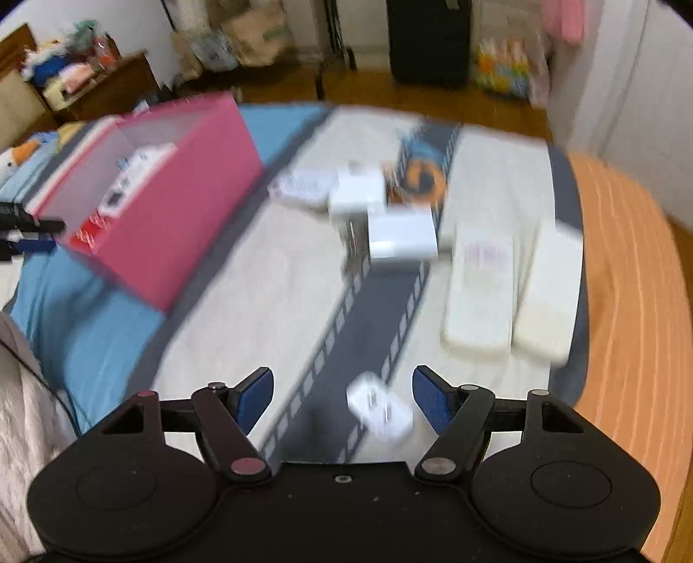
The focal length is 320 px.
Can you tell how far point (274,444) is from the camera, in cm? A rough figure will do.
I'd estimate 21cm.
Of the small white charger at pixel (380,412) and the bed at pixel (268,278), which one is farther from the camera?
The more distant is the bed.
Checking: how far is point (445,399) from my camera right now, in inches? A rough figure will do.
About 4in.
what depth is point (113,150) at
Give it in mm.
Estimated at 379mm.
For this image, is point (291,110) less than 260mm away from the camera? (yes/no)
no
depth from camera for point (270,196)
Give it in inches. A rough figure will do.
It's 13in away.
